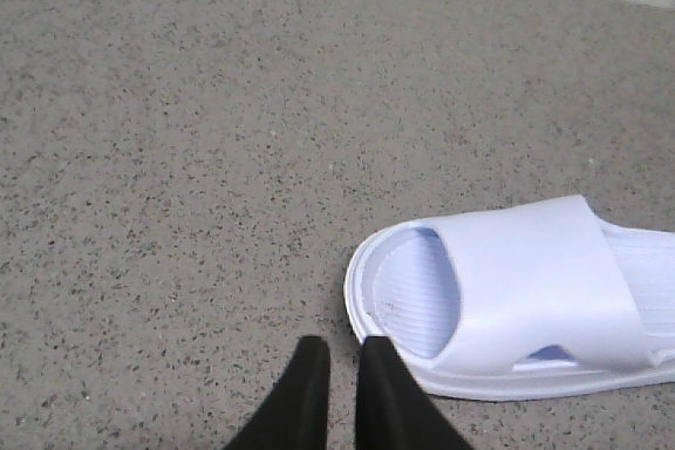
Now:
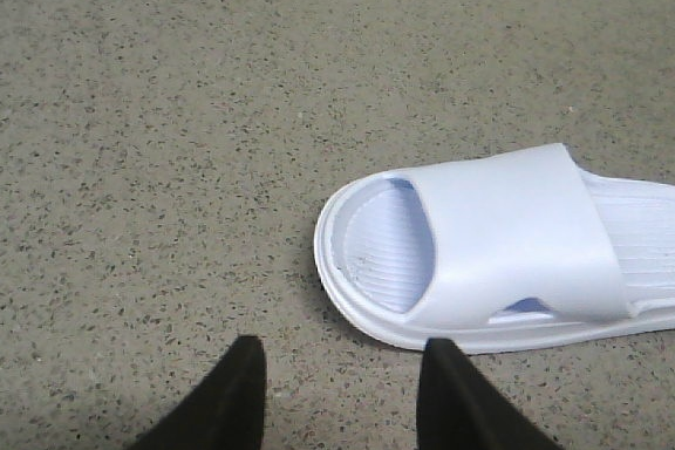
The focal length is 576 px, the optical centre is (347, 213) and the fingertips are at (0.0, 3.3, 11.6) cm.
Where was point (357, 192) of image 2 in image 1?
[385, 240]
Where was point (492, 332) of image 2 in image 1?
[517, 379]
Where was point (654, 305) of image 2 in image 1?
out of view
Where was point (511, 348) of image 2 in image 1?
[536, 396]
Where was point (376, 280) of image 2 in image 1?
[404, 326]
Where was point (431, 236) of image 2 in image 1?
[457, 283]
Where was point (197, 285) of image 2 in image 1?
[234, 328]
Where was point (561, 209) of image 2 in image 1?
[582, 258]
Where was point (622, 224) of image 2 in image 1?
[642, 274]
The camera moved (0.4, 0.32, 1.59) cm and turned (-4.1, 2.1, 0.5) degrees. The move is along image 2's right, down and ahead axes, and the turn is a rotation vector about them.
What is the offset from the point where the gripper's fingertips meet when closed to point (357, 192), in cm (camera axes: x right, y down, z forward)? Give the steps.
Match in image 1: (385, 240)
Lens distortion: small
With the camera's turn undone = (385, 240) rotated by (4.1, -2.1, -0.5) degrees = (364, 199)
Parallax in x = 364 − 357 = 7 px, too small to triangulate
Depth by eye ≈ 27.3 cm
Right of the camera = (x − centre x) × depth ÷ focal length = (357 − 347) × 27.3 ÷ 576 = 0.5 cm
Down from the camera = (y − centre y) × depth ÷ focal length = (192 − 213) × 27.3 ÷ 576 = -1.0 cm
From the fingertips = (right, down, depth) − fingertips = (0.5, -1.0, 27.3) − (0.0, 3.3, 11.6) = (0.5, -4.3, 15.7) cm
Between the fingers? no
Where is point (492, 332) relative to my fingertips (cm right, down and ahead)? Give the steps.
Match in image 1: (517, 379)
Lens distortion: small
With the camera's turn undone = (517, 379) rotated by (4.1, -2.1, -0.5) degrees = (493, 332)
Parallax in x = 493 − 492 = 1 px, too small to triangulate
Depth by eye ≈ 25.5 cm
Right of the camera = (x − centre x) × depth ÷ focal length = (492 − 347) × 25.5 ÷ 576 = 6.4 cm
Down from the camera = (y − centre y) × depth ÷ focal length = (332 − 213) × 25.5 ÷ 576 = 5.3 cm
From the fingertips = (right, down, depth) − fingertips = (6.4, 5.3, 25.5) − (0.0, 3.3, 11.6) = (6.4, 2.0, 13.9) cm
Between the fingers? no
